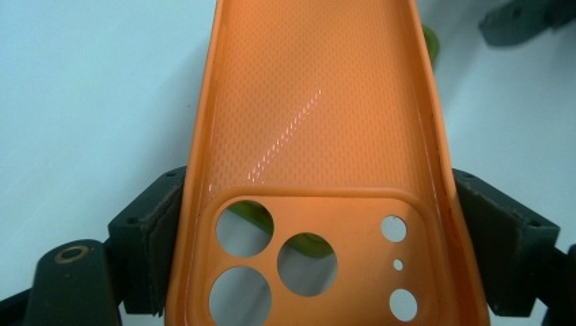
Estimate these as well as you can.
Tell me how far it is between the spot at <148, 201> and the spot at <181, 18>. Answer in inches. 6.2 in
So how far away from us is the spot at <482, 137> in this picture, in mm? 164 mm
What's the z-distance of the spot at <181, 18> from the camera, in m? 0.185 m
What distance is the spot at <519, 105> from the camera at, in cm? 17.2 cm
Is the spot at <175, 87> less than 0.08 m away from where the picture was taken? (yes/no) no
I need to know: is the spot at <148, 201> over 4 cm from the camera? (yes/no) yes
